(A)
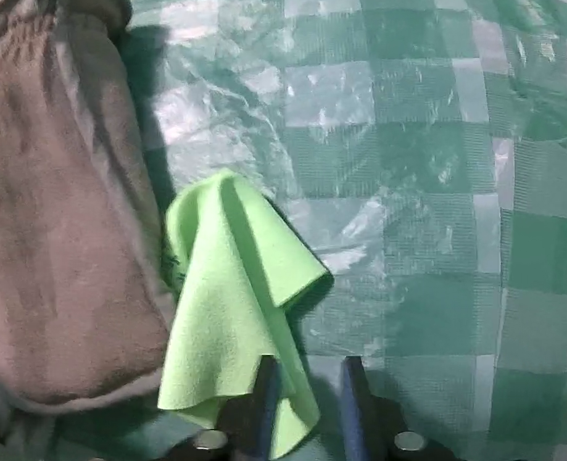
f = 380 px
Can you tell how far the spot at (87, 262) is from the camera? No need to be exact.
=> 5 in
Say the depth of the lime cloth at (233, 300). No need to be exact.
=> 5 in
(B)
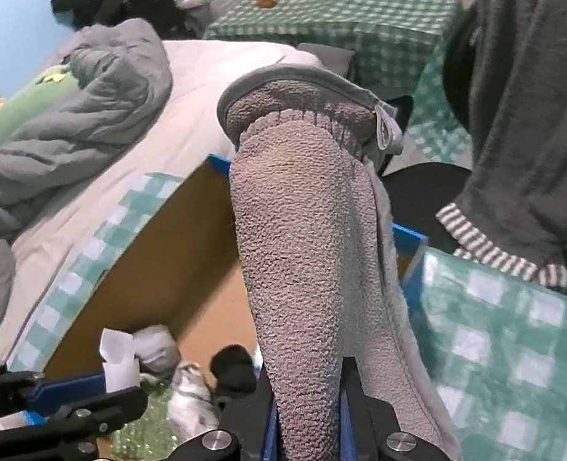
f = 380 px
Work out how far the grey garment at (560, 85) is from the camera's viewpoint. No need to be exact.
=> 16 in
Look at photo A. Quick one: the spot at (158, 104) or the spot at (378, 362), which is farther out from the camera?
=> The spot at (158, 104)
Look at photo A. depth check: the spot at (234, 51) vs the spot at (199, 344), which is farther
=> The spot at (234, 51)
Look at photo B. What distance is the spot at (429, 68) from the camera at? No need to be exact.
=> 50 in
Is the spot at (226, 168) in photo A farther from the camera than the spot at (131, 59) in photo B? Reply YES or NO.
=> NO
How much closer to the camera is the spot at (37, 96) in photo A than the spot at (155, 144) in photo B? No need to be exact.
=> 35 in
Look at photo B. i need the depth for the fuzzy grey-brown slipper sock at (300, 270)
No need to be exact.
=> 4 in
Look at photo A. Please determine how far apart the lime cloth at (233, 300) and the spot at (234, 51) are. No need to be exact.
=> 4 in
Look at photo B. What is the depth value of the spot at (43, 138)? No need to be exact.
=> 37 in
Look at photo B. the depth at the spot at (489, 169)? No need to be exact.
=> 23 in
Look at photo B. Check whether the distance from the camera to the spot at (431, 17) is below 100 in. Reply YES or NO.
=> YES
